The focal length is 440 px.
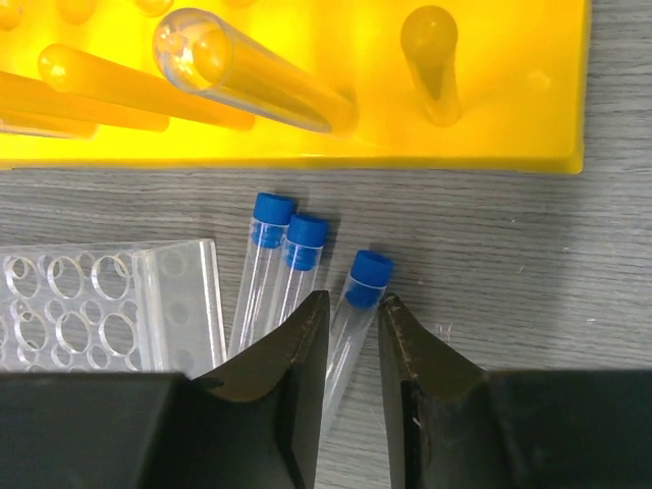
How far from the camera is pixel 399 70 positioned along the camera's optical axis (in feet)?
0.410

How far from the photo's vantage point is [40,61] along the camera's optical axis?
0.081 meters

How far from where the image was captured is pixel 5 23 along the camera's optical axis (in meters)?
0.170

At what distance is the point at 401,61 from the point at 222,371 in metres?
0.095

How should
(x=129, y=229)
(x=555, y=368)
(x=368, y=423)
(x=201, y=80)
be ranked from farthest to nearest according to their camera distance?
(x=129, y=229) → (x=368, y=423) → (x=555, y=368) → (x=201, y=80)

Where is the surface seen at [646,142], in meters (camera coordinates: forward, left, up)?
(0.118, -0.092, 0.029)

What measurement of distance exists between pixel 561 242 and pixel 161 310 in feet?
0.415

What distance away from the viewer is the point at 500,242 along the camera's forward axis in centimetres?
13.5

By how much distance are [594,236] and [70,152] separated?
18.2 centimetres

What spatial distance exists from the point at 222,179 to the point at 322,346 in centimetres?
8.0

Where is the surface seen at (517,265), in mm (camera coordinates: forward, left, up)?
(134, -60, -7)

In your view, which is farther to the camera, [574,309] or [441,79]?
[574,309]

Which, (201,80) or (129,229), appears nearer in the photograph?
(201,80)

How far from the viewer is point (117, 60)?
0.513 feet

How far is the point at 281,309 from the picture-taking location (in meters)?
0.156

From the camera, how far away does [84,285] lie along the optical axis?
15.7 cm

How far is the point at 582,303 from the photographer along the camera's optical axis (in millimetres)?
129

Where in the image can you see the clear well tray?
[56, 307]

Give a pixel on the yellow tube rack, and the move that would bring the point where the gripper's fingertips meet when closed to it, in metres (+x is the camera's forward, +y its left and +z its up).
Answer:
(504, 122), offset (-0.032, -0.040, 0.053)
